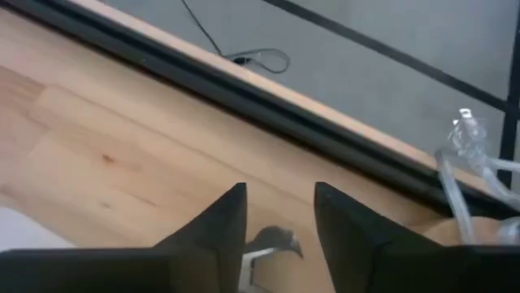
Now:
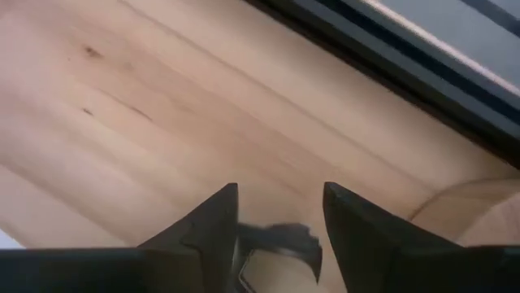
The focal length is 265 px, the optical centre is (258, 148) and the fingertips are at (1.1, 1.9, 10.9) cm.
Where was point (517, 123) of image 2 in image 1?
[422, 181]
